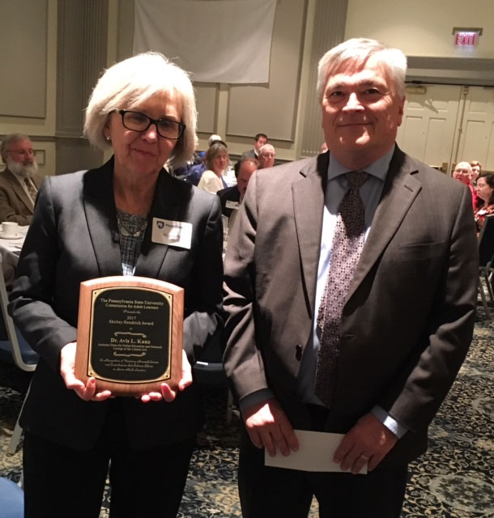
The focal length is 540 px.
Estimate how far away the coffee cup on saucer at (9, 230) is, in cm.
354.3
